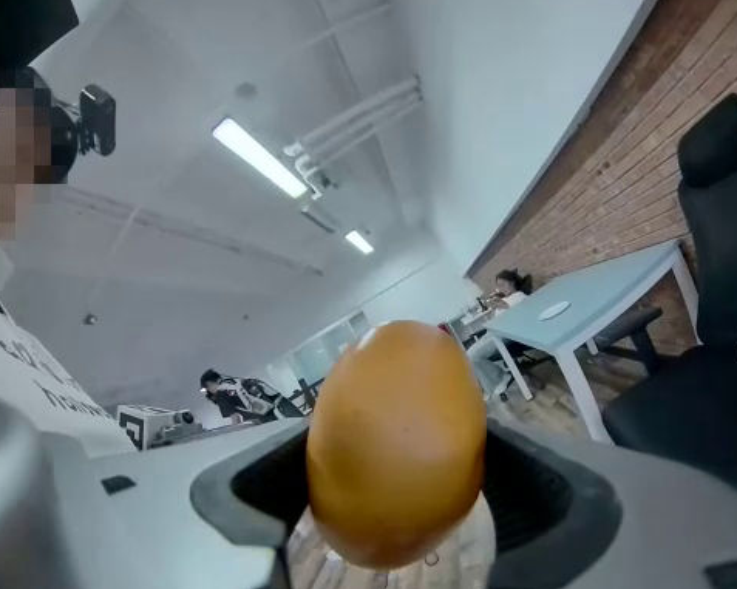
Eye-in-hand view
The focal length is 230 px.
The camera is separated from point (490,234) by 2.24 m.
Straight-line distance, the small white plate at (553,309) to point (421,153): 2.74 m.
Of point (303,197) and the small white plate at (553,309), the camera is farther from point (303,197).
